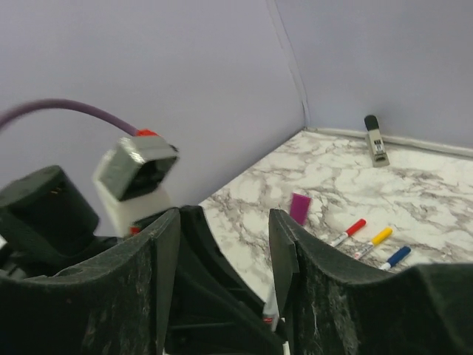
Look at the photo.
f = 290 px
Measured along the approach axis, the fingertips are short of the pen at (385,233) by 0.146 meters.
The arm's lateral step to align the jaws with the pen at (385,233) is 0.249 meters to the right.
